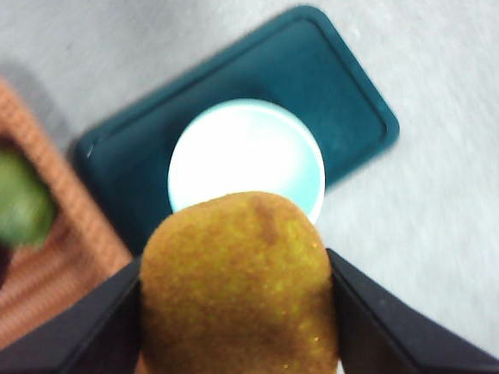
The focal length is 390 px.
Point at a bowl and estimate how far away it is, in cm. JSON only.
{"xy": [246, 158], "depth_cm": 34.8}
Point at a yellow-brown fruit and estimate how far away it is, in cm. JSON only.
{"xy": [237, 288], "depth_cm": 9.2}
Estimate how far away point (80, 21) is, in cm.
36.2
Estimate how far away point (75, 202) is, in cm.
28.4
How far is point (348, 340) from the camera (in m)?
0.099
